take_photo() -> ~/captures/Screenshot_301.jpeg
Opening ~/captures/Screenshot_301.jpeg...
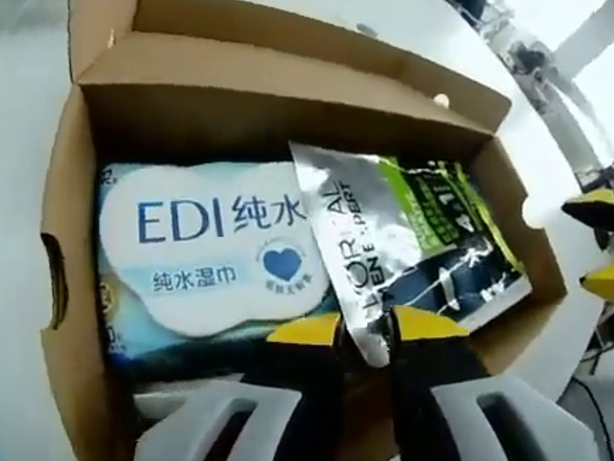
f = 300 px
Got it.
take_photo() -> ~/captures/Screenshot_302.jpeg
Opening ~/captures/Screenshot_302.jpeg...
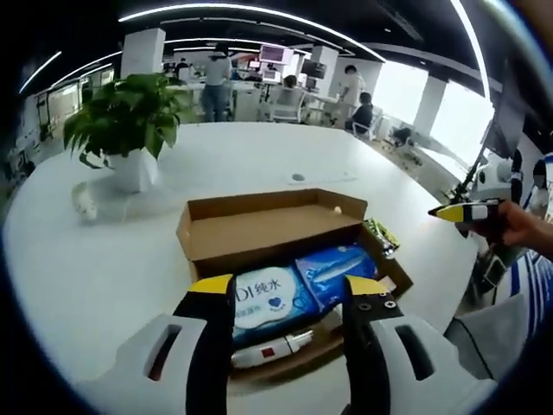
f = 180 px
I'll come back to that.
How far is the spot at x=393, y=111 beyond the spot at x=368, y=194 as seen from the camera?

3.584 m

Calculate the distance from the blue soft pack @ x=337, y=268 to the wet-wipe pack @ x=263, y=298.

0.123 m

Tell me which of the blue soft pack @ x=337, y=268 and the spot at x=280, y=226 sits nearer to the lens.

the blue soft pack @ x=337, y=268

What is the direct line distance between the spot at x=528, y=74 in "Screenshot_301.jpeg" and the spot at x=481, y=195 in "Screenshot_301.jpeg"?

4.718 m

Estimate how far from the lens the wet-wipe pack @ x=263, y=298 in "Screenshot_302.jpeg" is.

0.204 m

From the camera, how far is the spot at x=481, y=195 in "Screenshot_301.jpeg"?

0.219 m

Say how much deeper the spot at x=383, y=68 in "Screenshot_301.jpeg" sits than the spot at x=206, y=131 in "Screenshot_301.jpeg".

0.166 m

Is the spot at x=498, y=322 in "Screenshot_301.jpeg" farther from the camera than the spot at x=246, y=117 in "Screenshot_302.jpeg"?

no

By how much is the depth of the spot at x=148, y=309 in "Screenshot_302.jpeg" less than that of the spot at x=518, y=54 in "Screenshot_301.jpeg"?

2.932 m

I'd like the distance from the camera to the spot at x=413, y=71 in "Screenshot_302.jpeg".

3.187 m

